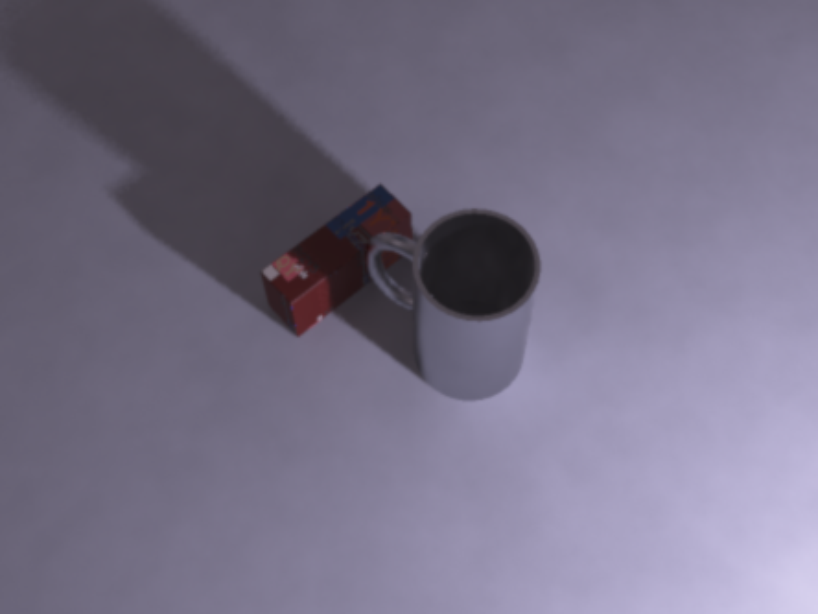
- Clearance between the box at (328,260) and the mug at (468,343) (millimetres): 10
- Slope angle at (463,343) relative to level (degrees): 90
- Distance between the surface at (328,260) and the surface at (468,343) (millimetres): 113
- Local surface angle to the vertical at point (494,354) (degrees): 0
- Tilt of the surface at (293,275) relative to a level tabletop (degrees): 0
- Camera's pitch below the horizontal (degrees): 63
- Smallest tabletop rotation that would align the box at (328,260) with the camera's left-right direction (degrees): 41
